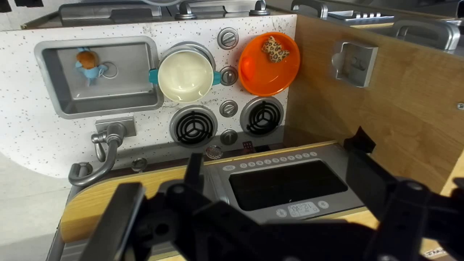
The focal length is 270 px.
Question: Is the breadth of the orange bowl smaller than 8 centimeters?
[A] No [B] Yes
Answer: A

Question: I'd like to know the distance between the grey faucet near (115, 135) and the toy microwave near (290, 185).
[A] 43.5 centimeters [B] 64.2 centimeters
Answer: A

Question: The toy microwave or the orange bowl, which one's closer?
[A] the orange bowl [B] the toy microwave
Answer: B

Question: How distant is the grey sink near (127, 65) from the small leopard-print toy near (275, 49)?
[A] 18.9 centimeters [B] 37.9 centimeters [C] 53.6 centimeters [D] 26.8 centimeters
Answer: B

